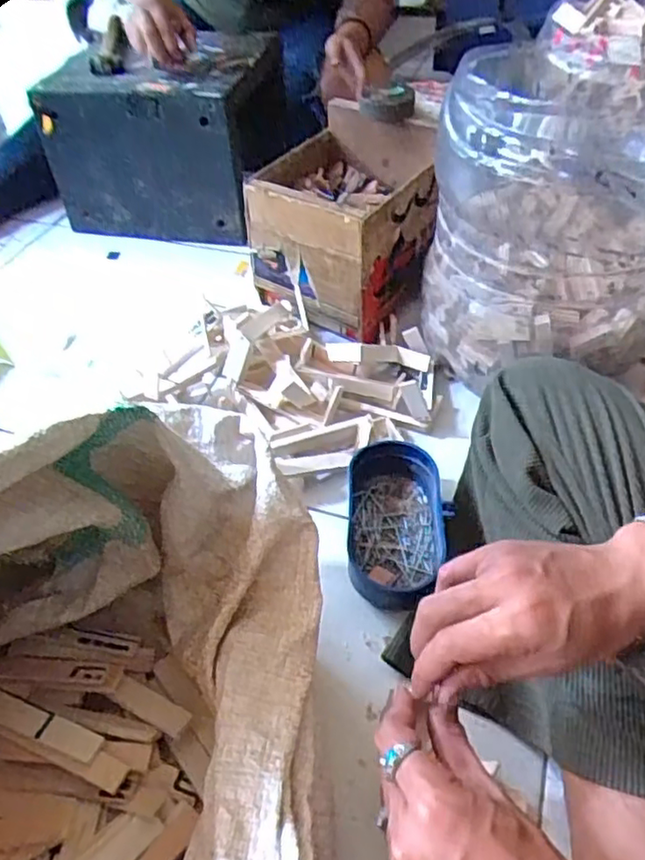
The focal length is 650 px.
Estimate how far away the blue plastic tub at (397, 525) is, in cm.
58.3
